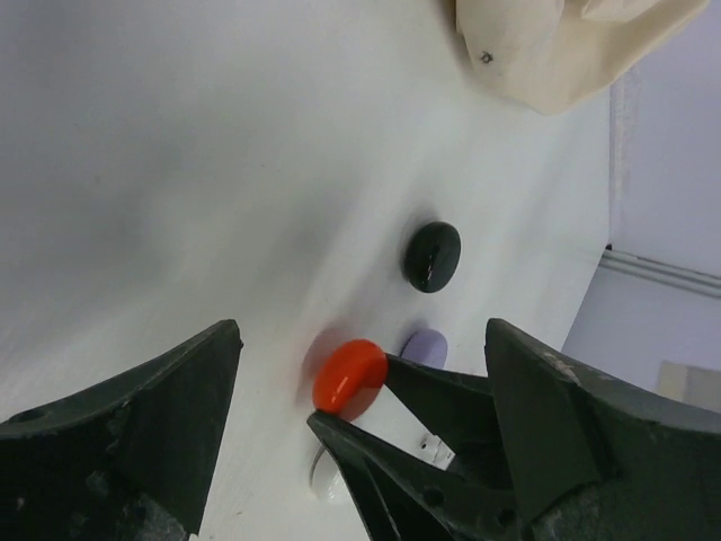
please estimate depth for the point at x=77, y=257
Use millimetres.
135mm.
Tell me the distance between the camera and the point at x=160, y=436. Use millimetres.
91mm.
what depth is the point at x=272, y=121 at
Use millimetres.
176mm.
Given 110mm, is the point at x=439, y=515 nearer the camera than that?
Nope.
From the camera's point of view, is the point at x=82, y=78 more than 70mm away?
Yep.
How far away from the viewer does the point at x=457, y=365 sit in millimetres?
428mm.
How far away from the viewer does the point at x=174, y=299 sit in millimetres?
166mm.
